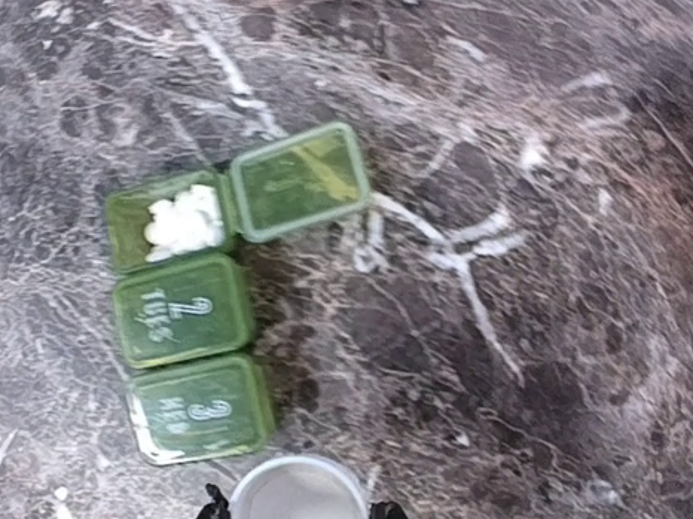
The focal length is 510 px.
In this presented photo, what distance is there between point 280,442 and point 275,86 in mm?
125

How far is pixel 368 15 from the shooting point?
18.3 cm

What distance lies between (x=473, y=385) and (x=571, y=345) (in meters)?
0.04

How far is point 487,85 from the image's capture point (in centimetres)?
17.6

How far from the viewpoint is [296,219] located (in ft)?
0.48

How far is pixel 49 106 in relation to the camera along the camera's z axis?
0.18m

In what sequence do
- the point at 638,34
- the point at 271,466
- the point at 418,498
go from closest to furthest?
1. the point at 271,466
2. the point at 418,498
3. the point at 638,34

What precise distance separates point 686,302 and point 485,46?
0.12 meters

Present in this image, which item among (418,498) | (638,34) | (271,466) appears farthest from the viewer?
(638,34)

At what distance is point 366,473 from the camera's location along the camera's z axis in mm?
155

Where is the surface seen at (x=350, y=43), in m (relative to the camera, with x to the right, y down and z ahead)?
(0.002, -0.081, 0.181)

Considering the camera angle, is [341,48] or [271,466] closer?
[271,466]

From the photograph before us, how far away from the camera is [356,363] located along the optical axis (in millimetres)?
161

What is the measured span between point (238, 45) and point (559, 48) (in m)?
0.13

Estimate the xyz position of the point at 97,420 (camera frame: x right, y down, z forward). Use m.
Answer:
(-0.088, 0.058, 0.161)

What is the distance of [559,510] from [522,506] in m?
0.01

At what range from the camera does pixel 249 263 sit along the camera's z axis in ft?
0.55

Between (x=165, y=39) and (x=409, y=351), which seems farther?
(x=165, y=39)

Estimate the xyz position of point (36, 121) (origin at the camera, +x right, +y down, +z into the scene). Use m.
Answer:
(-0.130, -0.060, 0.183)

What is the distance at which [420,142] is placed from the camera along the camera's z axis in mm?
173

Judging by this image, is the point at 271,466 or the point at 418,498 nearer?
the point at 271,466

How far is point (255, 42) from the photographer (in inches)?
7.21

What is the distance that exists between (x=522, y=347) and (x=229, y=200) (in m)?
0.10
